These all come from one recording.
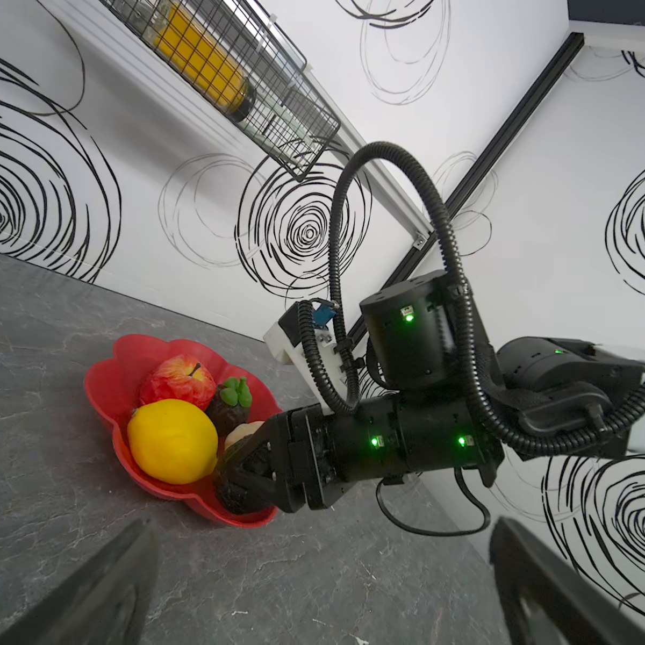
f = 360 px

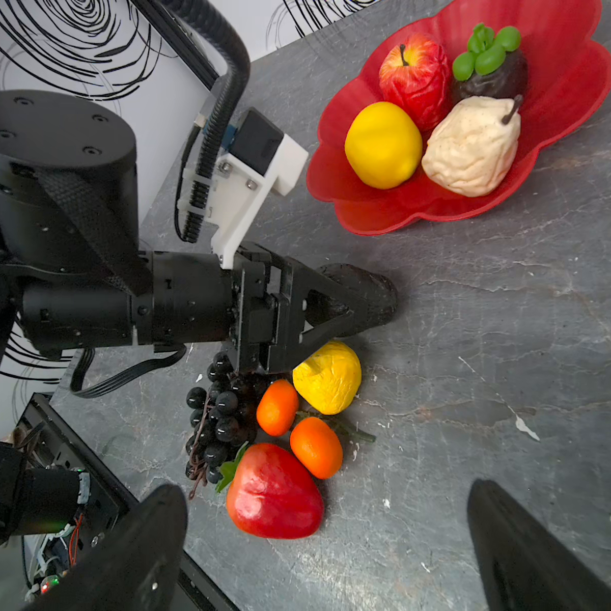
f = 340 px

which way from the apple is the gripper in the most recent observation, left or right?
Left
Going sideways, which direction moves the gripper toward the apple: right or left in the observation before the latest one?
Left
